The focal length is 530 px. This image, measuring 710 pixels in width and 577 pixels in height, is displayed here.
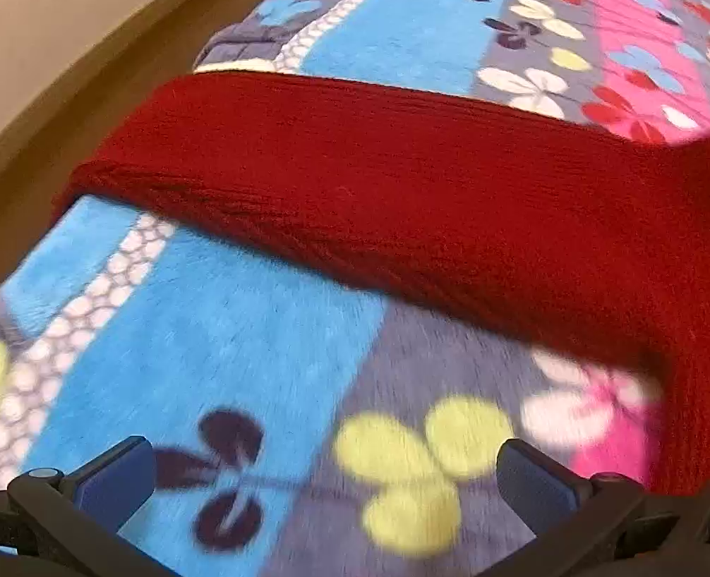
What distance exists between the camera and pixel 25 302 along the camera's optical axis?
6.78 inches

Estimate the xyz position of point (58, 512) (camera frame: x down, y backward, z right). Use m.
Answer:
(0.038, -0.073, -0.050)

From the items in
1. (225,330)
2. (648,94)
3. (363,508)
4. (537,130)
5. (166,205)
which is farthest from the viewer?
(648,94)

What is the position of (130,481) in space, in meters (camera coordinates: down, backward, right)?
(0.046, -0.111, -0.053)

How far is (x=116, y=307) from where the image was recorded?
174 mm

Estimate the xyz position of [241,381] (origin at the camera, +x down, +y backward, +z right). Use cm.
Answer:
(3.0, -16.3, -3.6)

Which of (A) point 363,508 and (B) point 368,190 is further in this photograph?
(B) point 368,190

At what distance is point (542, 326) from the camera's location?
0.176 m

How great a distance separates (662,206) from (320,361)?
169 millimetres

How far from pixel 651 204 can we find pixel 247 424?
0.193m

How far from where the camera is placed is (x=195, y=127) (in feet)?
0.732

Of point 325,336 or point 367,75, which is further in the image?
point 367,75

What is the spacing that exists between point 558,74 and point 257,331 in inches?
9.58

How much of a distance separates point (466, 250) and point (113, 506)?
0.464 feet

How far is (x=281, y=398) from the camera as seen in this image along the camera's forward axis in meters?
0.161

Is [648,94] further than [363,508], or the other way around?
[648,94]

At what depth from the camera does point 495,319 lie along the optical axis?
0.587ft

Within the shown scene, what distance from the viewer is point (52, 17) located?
38.55 inches

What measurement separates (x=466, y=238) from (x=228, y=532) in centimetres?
12.9

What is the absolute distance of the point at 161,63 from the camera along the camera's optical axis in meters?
1.179

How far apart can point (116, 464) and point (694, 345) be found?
19.3 cm

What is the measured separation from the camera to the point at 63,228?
193 millimetres

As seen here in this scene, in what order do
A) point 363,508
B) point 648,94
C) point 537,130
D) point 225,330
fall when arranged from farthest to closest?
point 648,94, point 537,130, point 225,330, point 363,508
